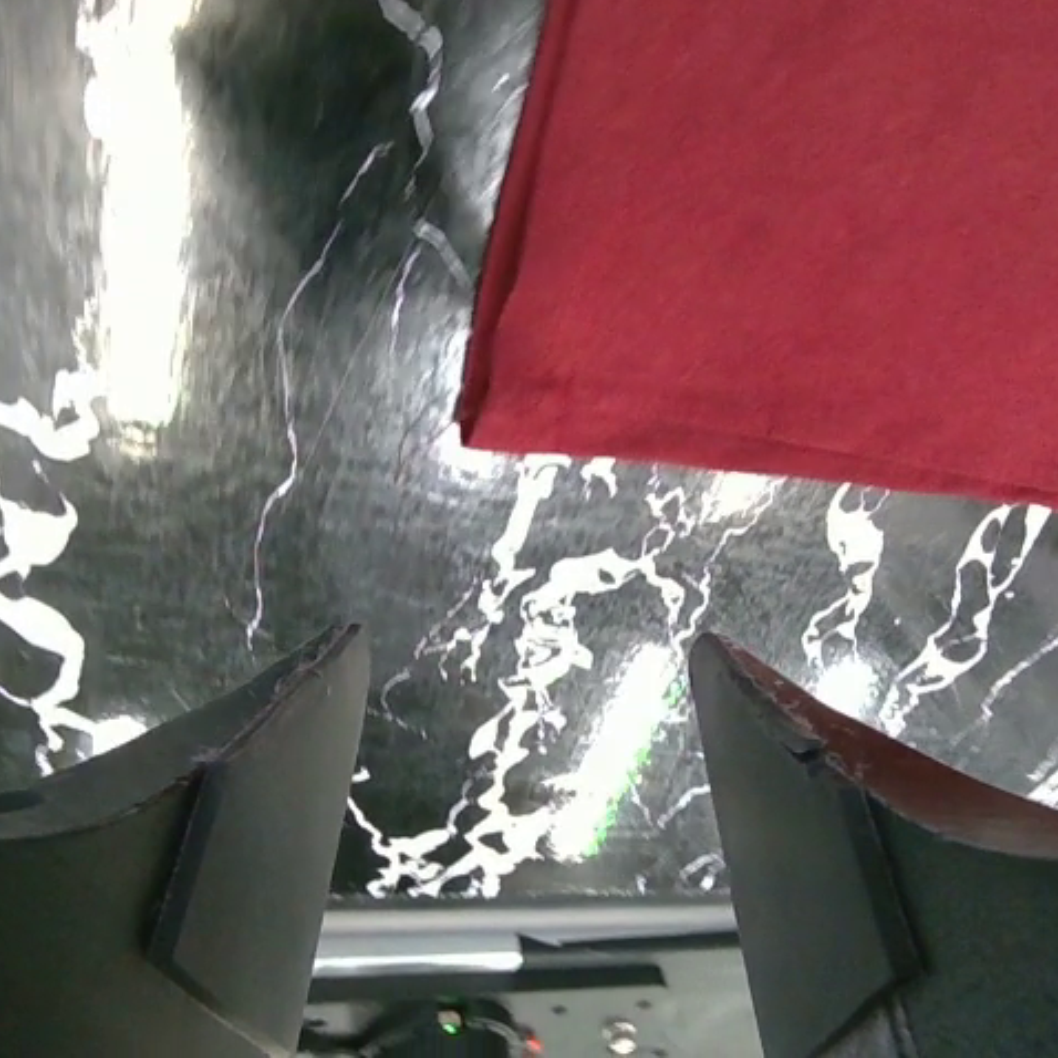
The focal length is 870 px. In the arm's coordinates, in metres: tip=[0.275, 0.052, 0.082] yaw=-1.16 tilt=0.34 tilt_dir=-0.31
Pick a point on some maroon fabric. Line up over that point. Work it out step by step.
Maroon fabric: pixel (893, 240)
Spot straight below the gripper: (462, 445)
Offset right in the image: about 0.100 m
Offset up in the image: about 0.045 m
Image right, in the arm's axes = (cos(yaw), sin(yaw)) = (cos(-1.16), sin(-1.16)) = (0.399, -0.917)
Image up, in the arm's axes = (-sin(yaw), cos(yaw)) = (0.917, 0.399)
Move = offset right * image right + offset up * image up = 0.100 * (0.399, -0.917) + 0.045 * (0.917, 0.399) = (0.081, -0.074) m
Target = tip + move = (0.275, 0.052) + (0.081, -0.074) = (0.356, -0.022) m
Distance to move = sqrt(0.081^2 + (-0.074)^2) = 0.110 m
Lined up already (within 0.02 m)? 0.110 >= 0.02, so no
